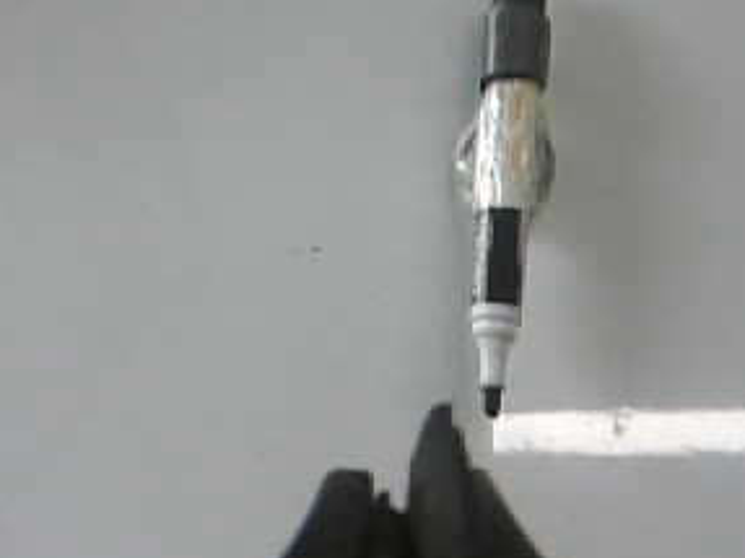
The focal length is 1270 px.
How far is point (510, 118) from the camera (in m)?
0.361
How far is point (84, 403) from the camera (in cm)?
36.8
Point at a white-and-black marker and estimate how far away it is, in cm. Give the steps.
Location: (504, 157)
Endpoints: (463, 185), (549, 185)
Span in pixels = 549 - 463 = 86 px
Physical span ≈ 2.5 cm
Depth = focal length × physical span / span in pixels = 1270 × 2.5 / 86 = 36.9 cm
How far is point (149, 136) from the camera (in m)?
0.384
